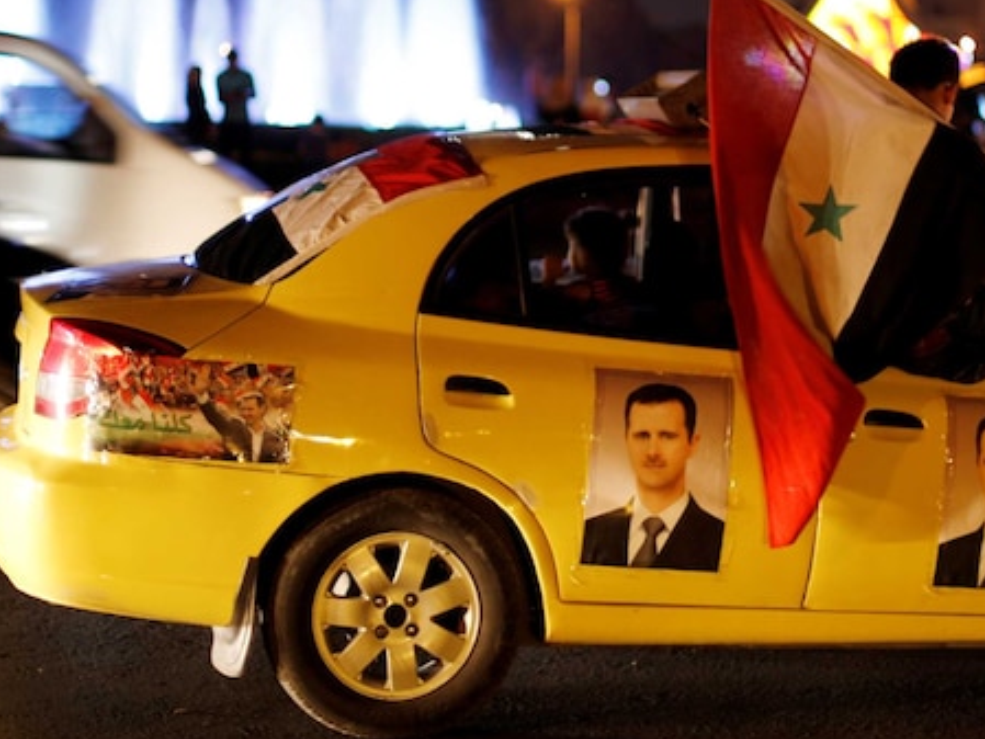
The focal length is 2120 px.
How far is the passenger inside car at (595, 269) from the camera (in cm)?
630.1
